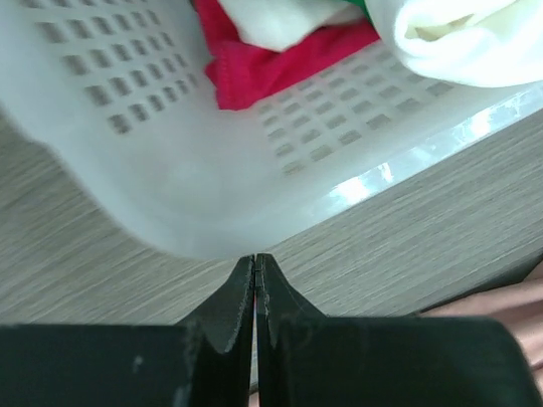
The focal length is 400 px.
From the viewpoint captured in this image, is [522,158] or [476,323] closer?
[476,323]

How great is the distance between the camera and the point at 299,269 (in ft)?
0.806

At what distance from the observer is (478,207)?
0.237m

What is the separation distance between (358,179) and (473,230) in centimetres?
14.7

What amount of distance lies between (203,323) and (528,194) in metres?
0.231

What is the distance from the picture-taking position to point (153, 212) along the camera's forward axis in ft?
0.422

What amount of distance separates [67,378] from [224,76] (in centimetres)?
15.2

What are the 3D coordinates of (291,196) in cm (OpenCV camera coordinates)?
(0.7, -0.2, 13.3)

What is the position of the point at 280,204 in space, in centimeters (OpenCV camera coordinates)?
(0.3, 0.0, 13.3)

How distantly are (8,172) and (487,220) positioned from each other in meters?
0.278

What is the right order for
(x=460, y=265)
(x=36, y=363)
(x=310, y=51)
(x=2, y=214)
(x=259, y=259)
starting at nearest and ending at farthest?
(x=36, y=363), (x=259, y=259), (x=310, y=51), (x=2, y=214), (x=460, y=265)

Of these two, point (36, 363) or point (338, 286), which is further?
point (338, 286)

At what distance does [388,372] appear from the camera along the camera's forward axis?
32 millimetres

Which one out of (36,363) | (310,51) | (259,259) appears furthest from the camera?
(310,51)

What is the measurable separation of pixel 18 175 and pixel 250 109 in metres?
0.137

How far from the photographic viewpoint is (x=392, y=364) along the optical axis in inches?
1.26

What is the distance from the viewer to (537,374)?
0.280 m

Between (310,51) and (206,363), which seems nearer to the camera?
(206,363)

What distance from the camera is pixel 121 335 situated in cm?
3.3

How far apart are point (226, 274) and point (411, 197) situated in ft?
0.395

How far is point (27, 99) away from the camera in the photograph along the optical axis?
0.100 m

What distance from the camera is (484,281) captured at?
0.844ft

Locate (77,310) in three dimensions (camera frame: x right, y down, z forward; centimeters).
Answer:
(-12.3, 6.7, 24.6)
